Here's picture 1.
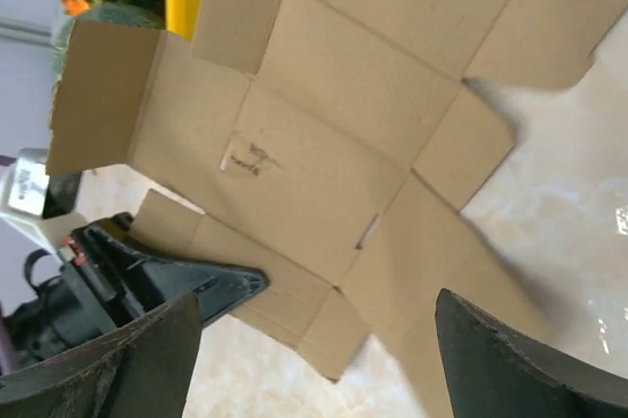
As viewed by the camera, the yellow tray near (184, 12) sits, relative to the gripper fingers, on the left.
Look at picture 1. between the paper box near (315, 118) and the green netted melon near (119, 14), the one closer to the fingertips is the paper box.
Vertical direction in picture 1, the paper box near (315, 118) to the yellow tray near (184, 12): up.
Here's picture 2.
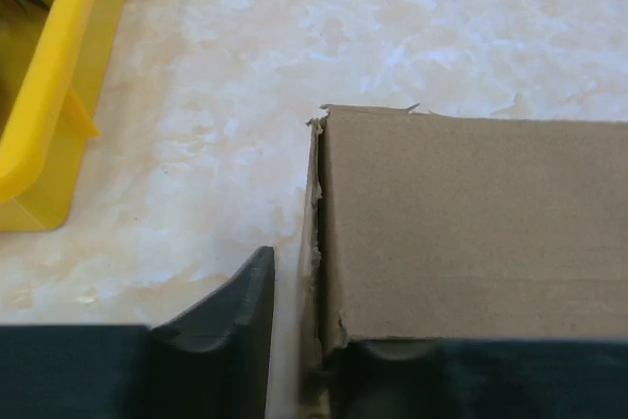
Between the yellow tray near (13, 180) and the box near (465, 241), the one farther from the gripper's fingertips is the yellow tray.
